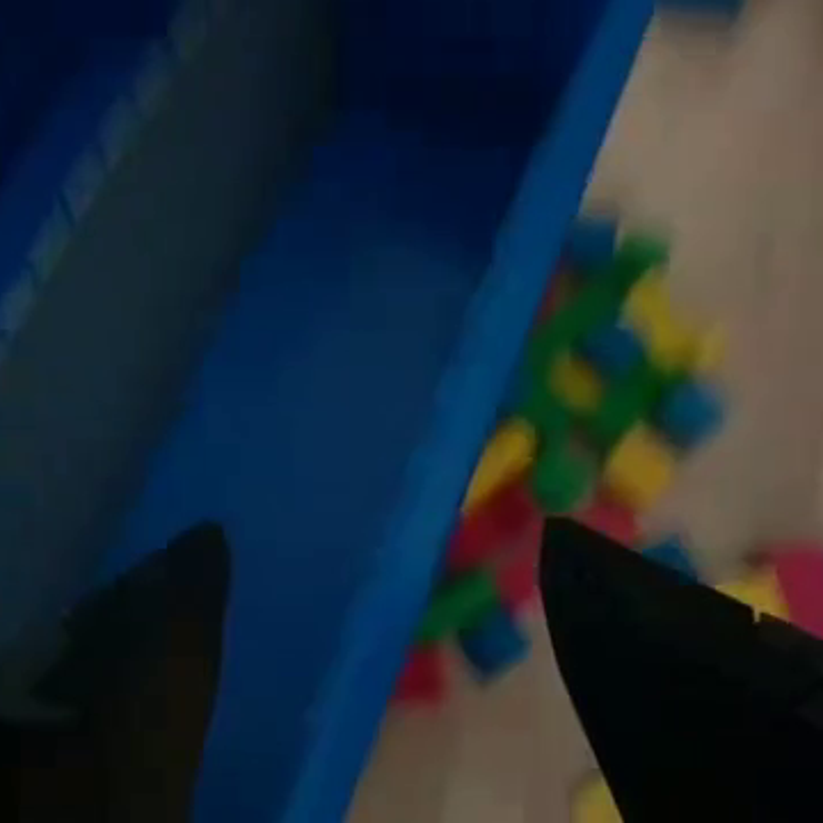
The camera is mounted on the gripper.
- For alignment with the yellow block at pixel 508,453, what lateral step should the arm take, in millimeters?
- Right 108 millimeters.
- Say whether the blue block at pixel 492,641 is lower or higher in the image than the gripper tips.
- Lower.
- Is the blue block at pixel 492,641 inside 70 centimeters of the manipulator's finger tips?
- Yes.
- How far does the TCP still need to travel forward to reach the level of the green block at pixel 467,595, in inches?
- 11.6 inches.
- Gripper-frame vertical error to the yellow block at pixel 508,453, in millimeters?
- Down 124 millimeters.
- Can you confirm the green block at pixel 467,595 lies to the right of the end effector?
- Yes.
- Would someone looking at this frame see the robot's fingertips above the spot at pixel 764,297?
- No.
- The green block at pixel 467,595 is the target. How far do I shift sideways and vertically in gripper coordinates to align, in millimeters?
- Right 80 millimeters, then down 202 millimeters.
